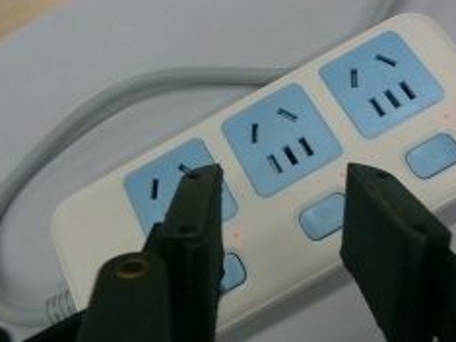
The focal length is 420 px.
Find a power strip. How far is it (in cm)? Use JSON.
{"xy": [390, 105], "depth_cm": 15.2}
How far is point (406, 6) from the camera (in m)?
0.200
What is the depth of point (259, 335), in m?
0.163
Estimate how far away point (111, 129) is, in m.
0.201
